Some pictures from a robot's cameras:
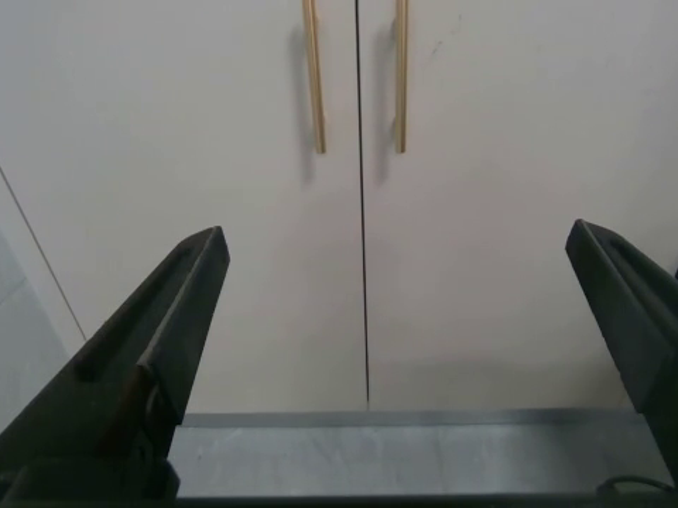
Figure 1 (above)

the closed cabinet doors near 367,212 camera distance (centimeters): 53.0
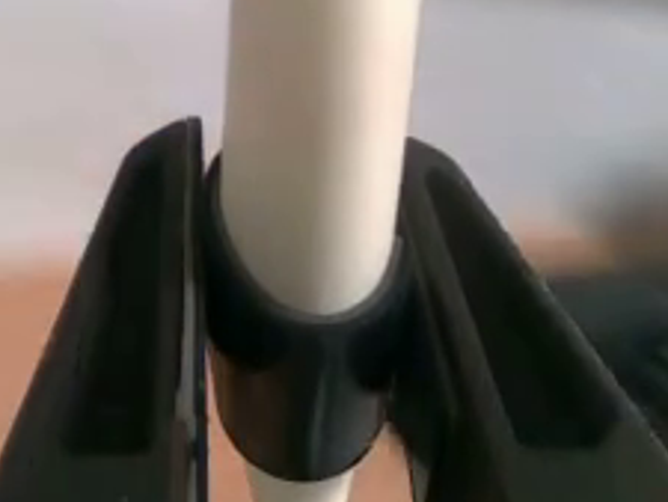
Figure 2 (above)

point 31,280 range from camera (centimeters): 81.0
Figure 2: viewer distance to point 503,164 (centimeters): 104.9
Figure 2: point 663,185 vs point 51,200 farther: point 663,185
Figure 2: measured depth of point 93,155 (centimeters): 76.1
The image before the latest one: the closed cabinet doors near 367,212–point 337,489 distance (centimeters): 51.0
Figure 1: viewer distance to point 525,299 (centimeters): 60.1
